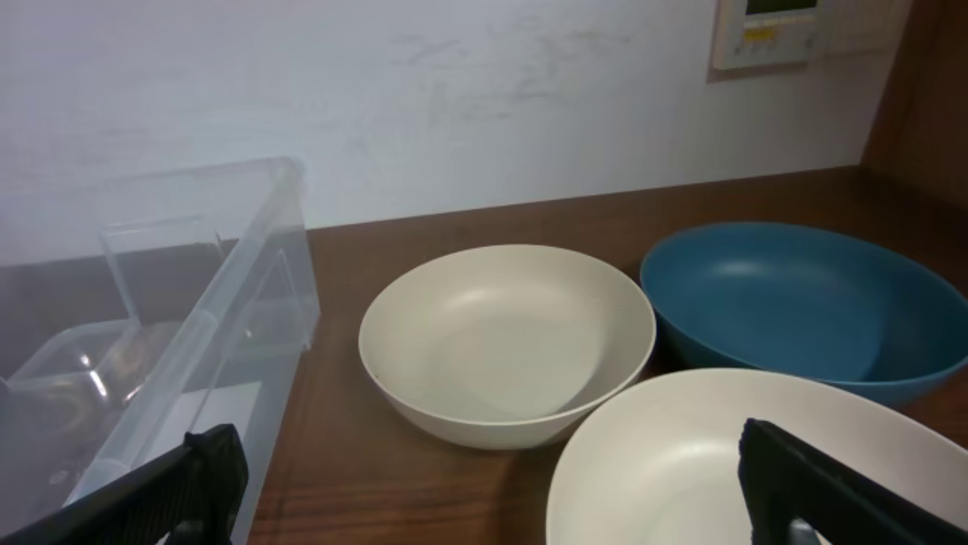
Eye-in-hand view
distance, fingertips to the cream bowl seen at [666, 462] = 21.3 cm
